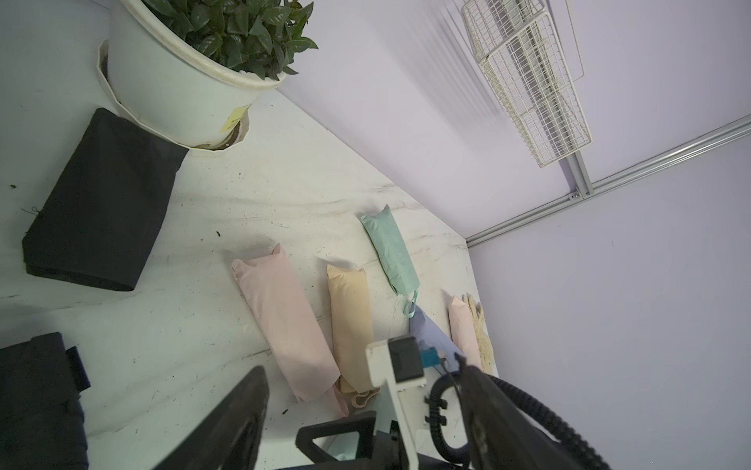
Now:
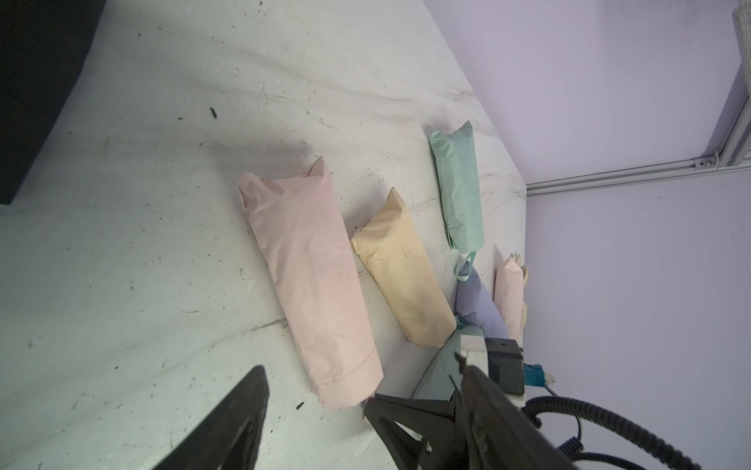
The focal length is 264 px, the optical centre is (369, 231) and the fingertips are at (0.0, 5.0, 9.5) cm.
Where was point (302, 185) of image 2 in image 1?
[267, 259]
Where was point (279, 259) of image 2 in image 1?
[258, 304]
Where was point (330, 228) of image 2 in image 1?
[289, 283]
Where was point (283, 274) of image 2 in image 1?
[262, 313]
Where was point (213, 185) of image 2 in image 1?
[220, 271]
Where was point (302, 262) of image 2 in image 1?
[272, 304]
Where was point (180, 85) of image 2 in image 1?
[201, 223]
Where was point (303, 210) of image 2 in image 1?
[269, 273]
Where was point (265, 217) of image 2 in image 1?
[247, 281]
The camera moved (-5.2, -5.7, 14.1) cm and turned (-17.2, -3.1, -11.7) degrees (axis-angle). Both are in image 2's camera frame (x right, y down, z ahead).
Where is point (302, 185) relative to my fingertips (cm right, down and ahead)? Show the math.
Match in image 1: (267, 259)
Lens distortion: small, but non-square pixels can throw off triangulation
Estimated depth: about 17.8 cm
Right of the camera: about -4.5 cm
Down from the camera: about -2.9 cm
From the fingertips = (right, down, depth) - fingertips = (-4.5, -2.9, 17.8) - (0.0, 5.0, 9.5) = (-4.5, -7.9, 8.3) cm
Is that point where the fingertips would close? no
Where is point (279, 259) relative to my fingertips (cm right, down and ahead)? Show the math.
Match in image 1: (258, 304)
Lens distortion: small, but non-square pixels can throw off triangulation
Estimated depth: about 16.6 cm
Right of the camera: about -5.7 cm
Down from the camera: about 1.6 cm
From the fingertips = (right, down, depth) - fingertips = (-5.7, 1.6, 16.6) - (0.0, 5.0, 9.5) = (-5.7, -3.4, 7.1) cm
Is that point where the fingertips would close? no
